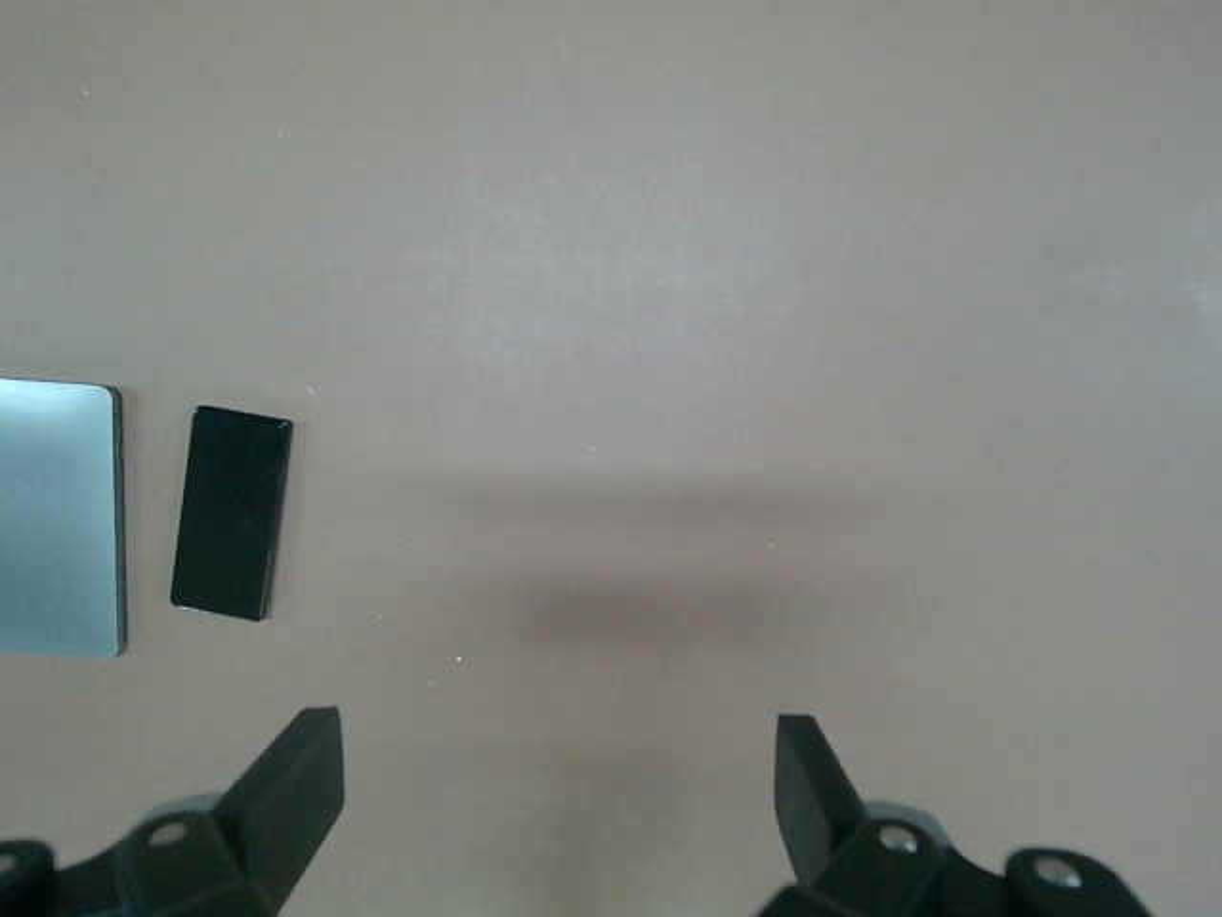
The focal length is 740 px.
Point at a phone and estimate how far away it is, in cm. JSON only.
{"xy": [235, 482], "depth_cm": 55.1}
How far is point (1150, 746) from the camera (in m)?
0.588
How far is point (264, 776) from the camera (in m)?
0.122
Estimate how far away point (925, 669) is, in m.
0.580
